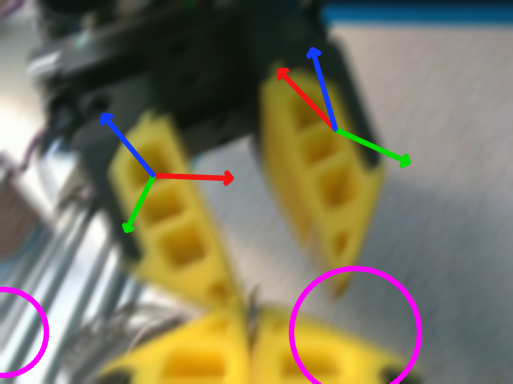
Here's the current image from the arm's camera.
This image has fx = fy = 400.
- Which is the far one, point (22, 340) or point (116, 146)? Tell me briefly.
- It would be point (22, 340).
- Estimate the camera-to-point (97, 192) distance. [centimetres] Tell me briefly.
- Point (97, 192) sits about 10.4 cm away.
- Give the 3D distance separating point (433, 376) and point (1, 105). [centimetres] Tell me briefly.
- I'd say 53.1 cm.
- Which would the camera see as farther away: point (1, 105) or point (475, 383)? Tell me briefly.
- Probably point (1, 105).
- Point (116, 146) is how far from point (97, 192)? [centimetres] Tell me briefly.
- About 1.3 cm apart.
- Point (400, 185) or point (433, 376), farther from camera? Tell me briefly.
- Farther: point (400, 185)
